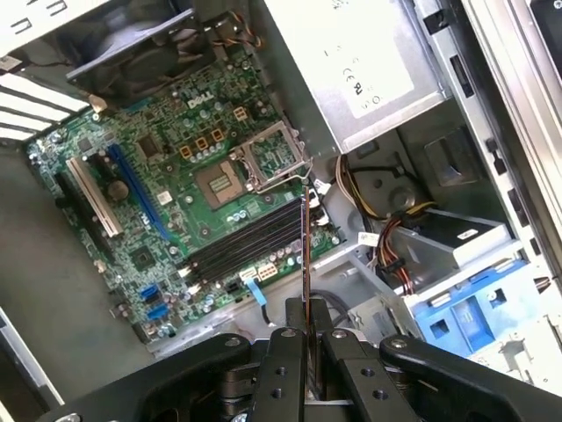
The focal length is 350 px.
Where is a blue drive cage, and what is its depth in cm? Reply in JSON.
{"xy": [498, 299], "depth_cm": 23.3}
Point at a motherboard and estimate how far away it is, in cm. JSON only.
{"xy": [176, 186], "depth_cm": 36.2}
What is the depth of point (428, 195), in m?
0.38
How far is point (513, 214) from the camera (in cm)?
22.5
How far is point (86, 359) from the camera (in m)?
0.29
